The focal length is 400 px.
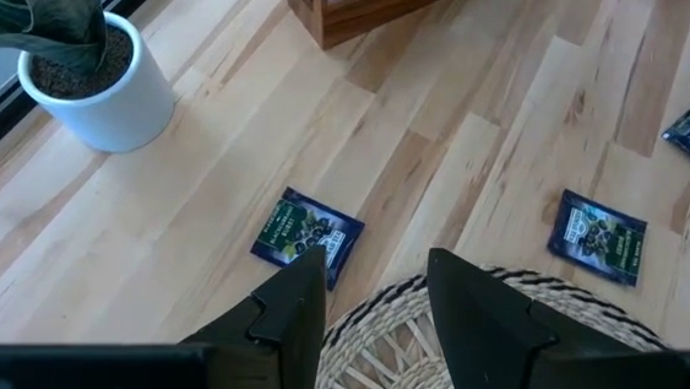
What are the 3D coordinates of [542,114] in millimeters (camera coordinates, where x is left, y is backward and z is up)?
(-199, -398, 80)

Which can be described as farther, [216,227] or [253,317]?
[216,227]

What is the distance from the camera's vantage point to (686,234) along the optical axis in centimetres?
35.3

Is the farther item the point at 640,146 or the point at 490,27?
the point at 490,27

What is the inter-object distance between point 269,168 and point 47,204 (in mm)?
193

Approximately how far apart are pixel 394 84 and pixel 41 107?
1.126 feet

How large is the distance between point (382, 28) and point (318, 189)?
0.203 metres

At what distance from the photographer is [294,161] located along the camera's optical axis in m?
0.369

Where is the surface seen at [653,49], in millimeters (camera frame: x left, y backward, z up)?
(-344, -436, 161)

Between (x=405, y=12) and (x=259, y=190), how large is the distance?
0.259m

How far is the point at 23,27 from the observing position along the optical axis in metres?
0.243

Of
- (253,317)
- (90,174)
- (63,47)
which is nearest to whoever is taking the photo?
(253,317)

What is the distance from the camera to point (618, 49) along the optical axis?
0.435 meters

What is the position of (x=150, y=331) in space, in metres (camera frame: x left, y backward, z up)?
(0.152, -0.307, -0.107)

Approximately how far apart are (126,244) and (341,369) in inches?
8.06

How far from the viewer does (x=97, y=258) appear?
12.87 inches

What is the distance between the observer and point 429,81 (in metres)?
0.409

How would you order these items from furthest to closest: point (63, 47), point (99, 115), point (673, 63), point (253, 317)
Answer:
point (673, 63)
point (99, 115)
point (63, 47)
point (253, 317)

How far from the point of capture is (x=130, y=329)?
0.307m

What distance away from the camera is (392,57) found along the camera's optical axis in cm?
41.9

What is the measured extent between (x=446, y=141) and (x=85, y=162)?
33.5cm

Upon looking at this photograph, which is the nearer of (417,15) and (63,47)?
(63,47)

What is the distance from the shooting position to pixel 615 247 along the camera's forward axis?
34.2cm
